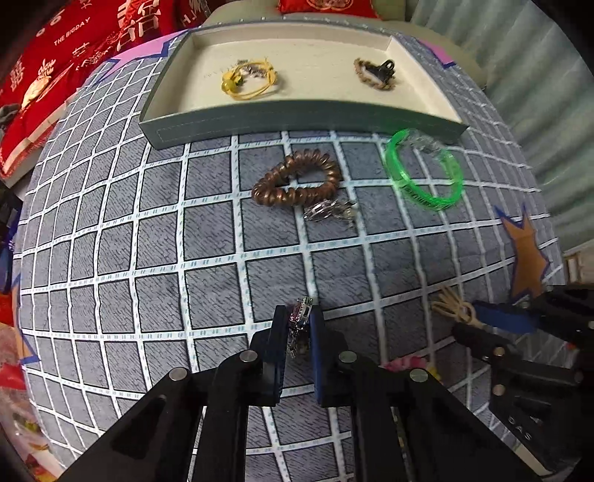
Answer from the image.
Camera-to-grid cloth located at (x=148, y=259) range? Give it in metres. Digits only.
0.130
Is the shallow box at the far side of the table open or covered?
The shallow box is open.
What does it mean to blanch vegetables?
Boil briefly, then cool in ice water
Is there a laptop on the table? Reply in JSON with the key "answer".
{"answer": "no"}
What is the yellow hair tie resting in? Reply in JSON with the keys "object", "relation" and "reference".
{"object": "yellow hair tie", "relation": "in", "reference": "shallow box or tray"}
